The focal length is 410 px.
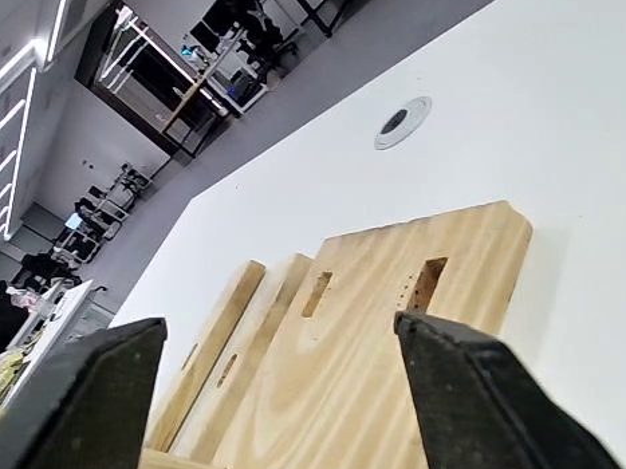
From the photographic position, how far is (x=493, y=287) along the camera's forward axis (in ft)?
0.60

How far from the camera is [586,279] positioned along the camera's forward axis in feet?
0.56

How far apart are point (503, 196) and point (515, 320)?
8.0 centimetres

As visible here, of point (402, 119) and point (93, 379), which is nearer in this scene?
point (93, 379)

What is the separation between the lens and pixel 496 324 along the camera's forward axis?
180 millimetres

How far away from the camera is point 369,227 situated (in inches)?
12.71

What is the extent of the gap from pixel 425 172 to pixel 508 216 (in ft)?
0.39

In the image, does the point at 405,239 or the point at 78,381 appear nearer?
the point at 78,381

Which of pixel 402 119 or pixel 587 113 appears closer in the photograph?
pixel 587 113

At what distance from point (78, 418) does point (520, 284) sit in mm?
188

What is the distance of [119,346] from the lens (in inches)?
2.88

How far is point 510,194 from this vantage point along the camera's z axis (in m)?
0.23

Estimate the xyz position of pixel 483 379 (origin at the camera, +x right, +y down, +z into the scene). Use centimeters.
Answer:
(2.7, 2.3, 6.4)

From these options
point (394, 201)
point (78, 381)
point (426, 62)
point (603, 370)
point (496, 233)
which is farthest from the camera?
point (426, 62)

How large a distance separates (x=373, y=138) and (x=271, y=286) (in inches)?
7.20

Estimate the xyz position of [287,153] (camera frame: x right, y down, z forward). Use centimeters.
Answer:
(-3.9, -11.7, 61.2)

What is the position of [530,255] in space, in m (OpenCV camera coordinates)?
(0.102, 0.011, 0.198)

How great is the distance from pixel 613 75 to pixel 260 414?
0.27 metres

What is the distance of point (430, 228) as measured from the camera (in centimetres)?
22.1

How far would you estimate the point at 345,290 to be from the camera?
24.4cm

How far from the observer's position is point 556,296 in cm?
17.6

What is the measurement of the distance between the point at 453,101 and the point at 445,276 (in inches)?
8.11

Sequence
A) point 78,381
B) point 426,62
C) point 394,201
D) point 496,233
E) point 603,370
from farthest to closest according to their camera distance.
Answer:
point 426,62, point 394,201, point 496,233, point 603,370, point 78,381
